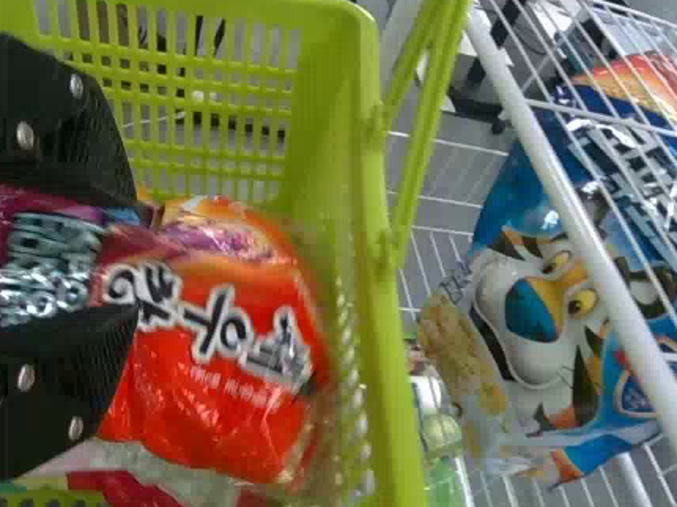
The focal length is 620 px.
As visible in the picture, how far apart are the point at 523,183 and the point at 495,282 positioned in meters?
0.082

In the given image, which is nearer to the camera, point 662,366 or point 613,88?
point 662,366

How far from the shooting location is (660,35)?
53.0 centimetres

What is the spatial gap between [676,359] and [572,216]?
0.073 metres

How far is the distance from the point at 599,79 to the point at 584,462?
28.8 cm

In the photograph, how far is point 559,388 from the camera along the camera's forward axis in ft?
1.407

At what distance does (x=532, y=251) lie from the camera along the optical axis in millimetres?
471

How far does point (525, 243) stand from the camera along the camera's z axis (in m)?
0.479

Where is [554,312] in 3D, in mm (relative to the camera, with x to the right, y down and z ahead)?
(154, 42, 440)

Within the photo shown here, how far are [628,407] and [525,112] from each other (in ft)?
0.689

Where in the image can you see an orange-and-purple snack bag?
(224,336)

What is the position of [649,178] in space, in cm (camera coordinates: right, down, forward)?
(21.2, -5.1, 41.8)

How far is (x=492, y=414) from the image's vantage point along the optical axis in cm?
47.4

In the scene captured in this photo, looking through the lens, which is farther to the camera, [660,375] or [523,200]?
[523,200]

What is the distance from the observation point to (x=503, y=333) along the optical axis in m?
0.471

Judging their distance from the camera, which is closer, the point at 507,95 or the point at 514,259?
the point at 507,95

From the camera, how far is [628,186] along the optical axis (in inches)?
16.70

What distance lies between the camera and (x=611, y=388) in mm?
401
